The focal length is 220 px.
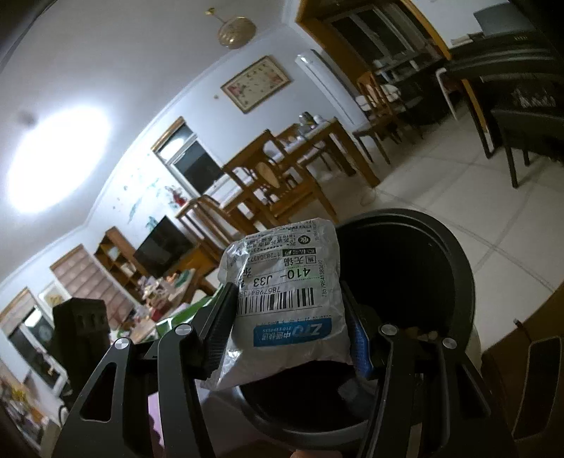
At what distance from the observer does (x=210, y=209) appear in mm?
3585

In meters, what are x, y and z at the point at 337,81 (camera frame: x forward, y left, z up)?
(2.578, -0.807, 2.322)

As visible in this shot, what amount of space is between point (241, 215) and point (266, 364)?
2046 mm

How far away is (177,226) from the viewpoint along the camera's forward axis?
3.390 metres

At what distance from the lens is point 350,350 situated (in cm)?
8.7

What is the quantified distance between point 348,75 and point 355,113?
752 millimetres

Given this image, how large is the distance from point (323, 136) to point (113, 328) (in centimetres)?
437.0

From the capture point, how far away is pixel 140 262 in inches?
137.33

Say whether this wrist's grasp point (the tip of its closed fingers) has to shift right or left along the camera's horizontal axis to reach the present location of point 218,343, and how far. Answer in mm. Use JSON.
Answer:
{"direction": "left", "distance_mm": 28}

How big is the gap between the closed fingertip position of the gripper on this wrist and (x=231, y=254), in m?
0.044

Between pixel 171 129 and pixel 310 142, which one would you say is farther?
pixel 171 129

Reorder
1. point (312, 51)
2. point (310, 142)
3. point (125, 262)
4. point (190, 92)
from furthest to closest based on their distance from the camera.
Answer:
point (125, 262), point (190, 92), point (312, 51), point (310, 142)

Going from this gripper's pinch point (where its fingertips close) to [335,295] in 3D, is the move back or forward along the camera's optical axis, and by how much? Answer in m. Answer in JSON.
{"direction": "back", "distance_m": 0.026}

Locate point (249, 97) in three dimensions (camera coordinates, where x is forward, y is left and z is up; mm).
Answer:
(2990, 563, 2261)

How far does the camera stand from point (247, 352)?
0.095m

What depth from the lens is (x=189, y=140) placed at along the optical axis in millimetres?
3205

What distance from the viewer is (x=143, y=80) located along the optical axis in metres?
2.248

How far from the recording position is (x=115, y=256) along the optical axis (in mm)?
3353

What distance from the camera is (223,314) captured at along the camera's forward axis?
92 mm

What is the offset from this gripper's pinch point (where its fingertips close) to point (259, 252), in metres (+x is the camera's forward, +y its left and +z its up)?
(0.000, 0.016, 0.027)

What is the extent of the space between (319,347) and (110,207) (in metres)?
4.813

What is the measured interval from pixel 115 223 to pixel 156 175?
141.3 cm

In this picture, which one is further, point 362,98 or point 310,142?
point 362,98

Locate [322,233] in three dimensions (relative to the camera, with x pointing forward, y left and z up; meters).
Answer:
(0.129, -0.023, 0.002)

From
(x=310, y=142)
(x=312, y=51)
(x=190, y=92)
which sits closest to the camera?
(x=310, y=142)

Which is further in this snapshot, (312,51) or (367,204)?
(312,51)

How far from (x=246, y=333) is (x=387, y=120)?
8.720 ft
